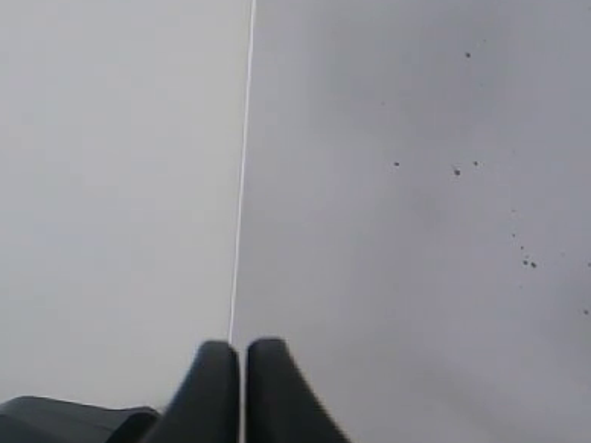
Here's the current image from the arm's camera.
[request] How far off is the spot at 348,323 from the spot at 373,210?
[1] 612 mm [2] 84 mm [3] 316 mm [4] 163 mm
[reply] 4
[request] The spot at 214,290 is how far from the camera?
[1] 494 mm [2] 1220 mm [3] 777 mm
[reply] 2
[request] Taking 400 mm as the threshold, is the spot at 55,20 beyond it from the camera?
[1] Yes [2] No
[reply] 1
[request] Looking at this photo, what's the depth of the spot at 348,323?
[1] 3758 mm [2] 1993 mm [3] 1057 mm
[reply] 3
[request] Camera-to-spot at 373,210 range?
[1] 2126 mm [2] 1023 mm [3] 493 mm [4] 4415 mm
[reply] 2
